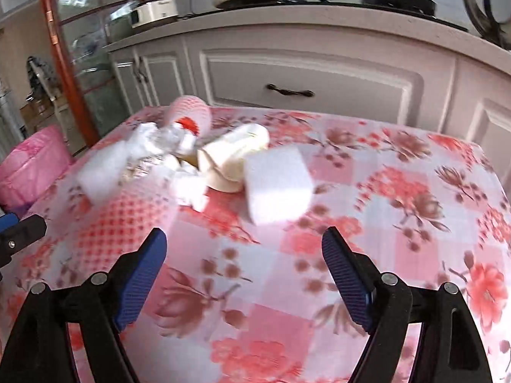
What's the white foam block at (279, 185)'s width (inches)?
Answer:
2.5 inches
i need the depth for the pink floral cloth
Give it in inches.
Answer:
6.3 inches
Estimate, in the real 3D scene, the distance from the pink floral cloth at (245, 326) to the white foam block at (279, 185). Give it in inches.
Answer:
5.0 inches
